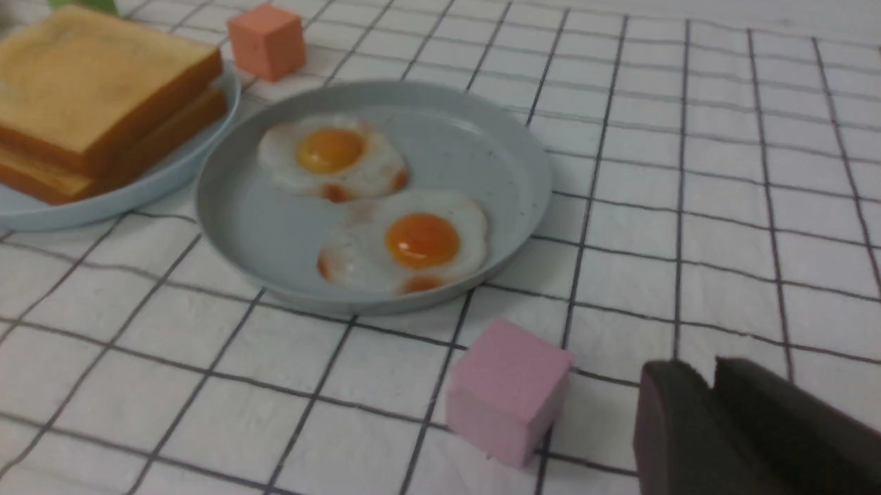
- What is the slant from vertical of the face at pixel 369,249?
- around 82 deg
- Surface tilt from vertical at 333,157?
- around 76 deg
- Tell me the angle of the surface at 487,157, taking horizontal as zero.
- around 1 deg
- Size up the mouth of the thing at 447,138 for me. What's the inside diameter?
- around 17.8 cm
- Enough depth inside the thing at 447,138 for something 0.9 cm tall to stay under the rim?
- yes
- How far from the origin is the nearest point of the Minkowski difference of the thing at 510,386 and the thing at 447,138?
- around 4.1 cm
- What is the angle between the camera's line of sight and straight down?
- around 46 deg
